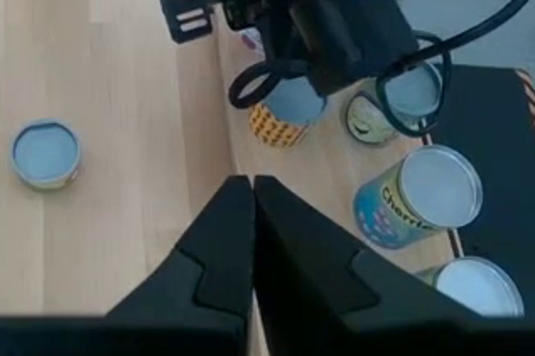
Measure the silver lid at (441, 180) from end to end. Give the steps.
Actual size ≈ 6.7 cm
Endpoints: (441, 145), (441, 226)
Apparent size = 226 - 145 = 81 px
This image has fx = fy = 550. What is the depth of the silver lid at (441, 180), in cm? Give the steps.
Depth = focal length * actual size / apparent size = 550 * 6.7 / 81 = 45.5 cm
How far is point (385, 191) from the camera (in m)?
0.457
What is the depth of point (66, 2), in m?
0.624
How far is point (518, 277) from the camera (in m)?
1.436
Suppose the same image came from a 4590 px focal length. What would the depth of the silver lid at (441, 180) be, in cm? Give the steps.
Depth = focal length * actual size / apparent size = 4590 * 6.7 / 81 = 379.7 cm
